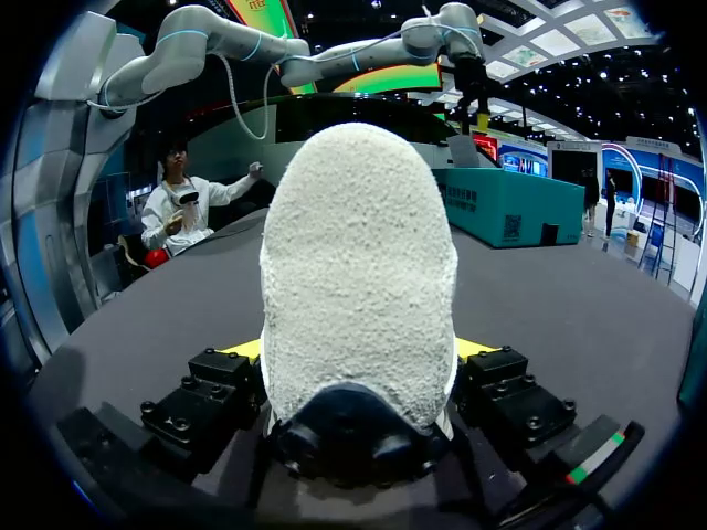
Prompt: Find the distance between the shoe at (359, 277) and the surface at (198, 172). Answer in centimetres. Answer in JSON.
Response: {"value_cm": 309.8}

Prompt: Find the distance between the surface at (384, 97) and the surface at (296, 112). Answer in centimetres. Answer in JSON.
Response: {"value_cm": 99.2}

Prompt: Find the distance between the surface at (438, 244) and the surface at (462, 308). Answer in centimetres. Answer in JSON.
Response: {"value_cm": 16.9}

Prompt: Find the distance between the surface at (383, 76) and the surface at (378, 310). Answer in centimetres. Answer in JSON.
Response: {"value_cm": 661.0}

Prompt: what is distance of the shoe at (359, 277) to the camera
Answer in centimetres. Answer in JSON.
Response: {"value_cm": 6.2}

